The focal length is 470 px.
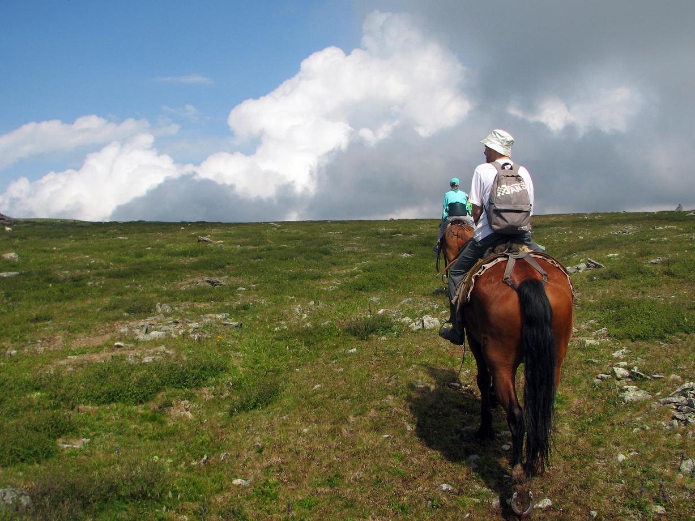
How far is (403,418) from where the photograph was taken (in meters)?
8.03

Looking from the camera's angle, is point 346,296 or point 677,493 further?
point 346,296

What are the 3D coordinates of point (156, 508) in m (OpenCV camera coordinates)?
(-2.40, 3.11, 5.82)

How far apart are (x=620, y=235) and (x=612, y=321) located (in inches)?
685

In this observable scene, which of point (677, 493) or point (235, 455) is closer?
point (677, 493)

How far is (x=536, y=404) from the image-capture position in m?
5.55

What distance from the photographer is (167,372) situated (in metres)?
9.79

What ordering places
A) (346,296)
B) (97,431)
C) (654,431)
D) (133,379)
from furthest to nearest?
(346,296), (133,379), (97,431), (654,431)

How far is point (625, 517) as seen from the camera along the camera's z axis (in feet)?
16.8

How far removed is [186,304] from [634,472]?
550 inches

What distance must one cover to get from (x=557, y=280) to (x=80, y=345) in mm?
11473

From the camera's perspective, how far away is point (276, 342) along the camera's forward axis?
1257 centimetres

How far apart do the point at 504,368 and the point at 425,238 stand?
28477 mm

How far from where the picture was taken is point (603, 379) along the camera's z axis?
27.8 ft

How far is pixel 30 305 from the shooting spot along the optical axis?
52.0ft

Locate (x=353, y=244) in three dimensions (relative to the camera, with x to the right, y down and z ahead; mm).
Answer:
(384, -1111, 32289)

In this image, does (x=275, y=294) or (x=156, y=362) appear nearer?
(x=156, y=362)

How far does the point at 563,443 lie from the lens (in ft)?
22.2

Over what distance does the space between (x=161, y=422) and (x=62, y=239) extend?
35349mm

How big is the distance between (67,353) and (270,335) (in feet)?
16.3

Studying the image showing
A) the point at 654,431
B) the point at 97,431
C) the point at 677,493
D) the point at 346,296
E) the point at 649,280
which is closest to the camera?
the point at 677,493

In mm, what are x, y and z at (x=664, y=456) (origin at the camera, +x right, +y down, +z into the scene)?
(4020, 2483, 5962)

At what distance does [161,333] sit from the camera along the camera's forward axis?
12.5 m
